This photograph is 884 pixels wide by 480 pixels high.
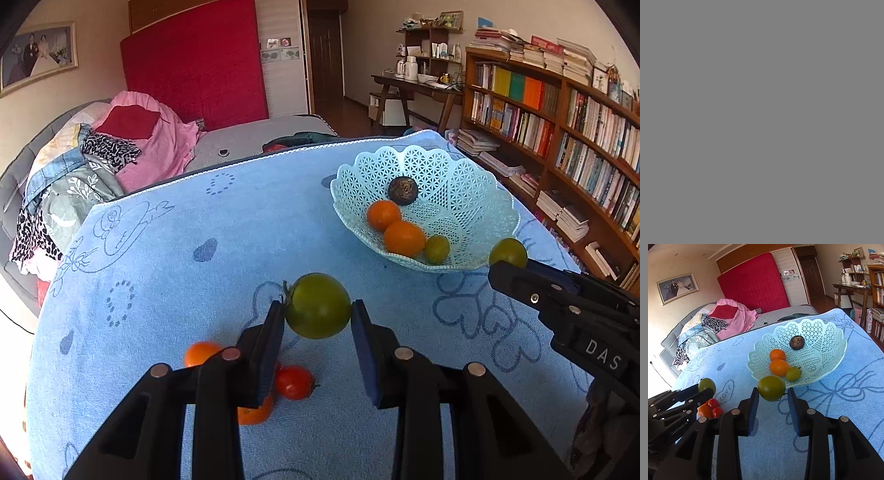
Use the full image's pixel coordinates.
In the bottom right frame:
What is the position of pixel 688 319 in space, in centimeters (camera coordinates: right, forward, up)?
(-144.7, 160.0, 79.0)

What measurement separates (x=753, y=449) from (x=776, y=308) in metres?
3.139

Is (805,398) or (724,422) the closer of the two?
(724,422)

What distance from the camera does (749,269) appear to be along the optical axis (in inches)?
88.83

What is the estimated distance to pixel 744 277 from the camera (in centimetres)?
242.5

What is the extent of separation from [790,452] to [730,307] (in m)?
2.130

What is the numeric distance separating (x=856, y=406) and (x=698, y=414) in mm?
320

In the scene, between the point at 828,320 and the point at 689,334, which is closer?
the point at 828,320

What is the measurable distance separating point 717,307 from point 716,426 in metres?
2.224

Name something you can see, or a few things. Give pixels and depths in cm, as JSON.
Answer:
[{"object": "dark round fruit", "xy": [796, 342], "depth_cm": 27.3}, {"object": "oranges", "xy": [779, 367], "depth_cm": 22.7}, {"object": "basket", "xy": [826, 331], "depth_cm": 23.7}]

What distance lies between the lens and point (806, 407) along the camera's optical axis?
79mm

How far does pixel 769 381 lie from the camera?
115 millimetres

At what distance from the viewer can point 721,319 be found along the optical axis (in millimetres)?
1539

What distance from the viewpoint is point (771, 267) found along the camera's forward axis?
212.0cm

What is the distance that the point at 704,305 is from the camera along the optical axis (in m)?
2.003

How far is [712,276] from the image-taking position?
7.669 ft

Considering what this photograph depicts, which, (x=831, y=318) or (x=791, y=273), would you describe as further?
(x=791, y=273)

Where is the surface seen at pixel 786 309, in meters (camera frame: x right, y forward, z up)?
(0.381, 1.973, 1.021)
